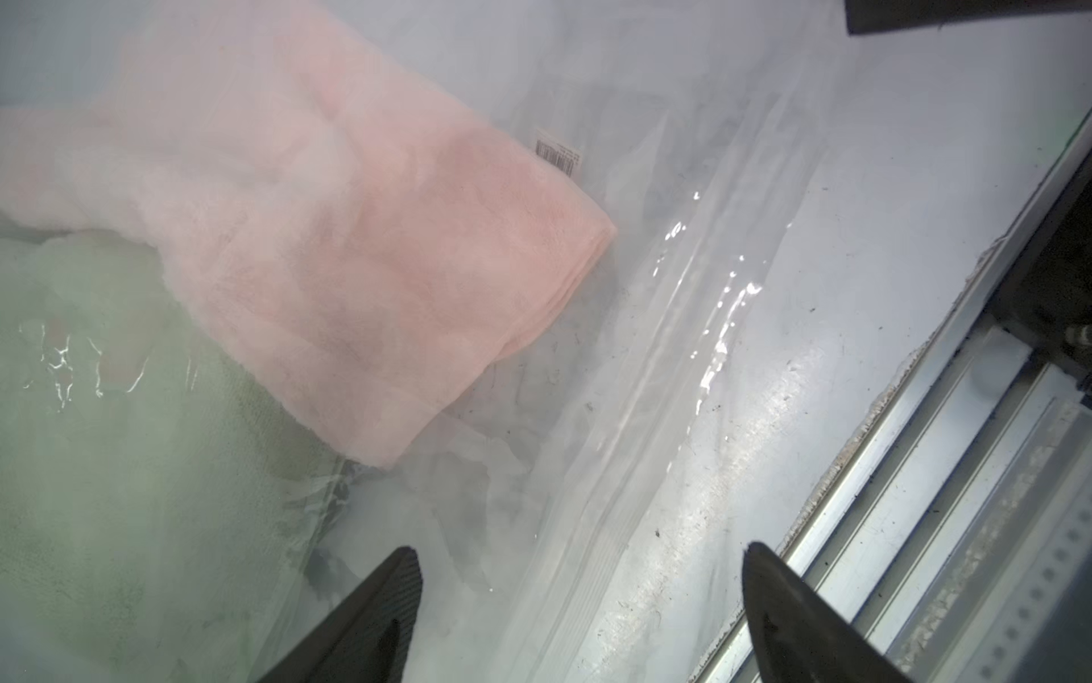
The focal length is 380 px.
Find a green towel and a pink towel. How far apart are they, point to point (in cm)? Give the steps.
Green towel: at (165, 480), depth ~ 20.2 cm
Pink towel: at (222, 160), depth ~ 20.5 cm
Difference across the image ~ 16.2 cm
Depth difference = 20.5 - 20.2 = 0.3 cm
Total distance = sqrt(difference across the image**2 + depth difference**2) = sqrt(16.2**2 + 0.3**2) = 16.2 cm
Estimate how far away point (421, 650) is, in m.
0.19
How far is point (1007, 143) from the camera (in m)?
0.20
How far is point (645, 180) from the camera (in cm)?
20.9
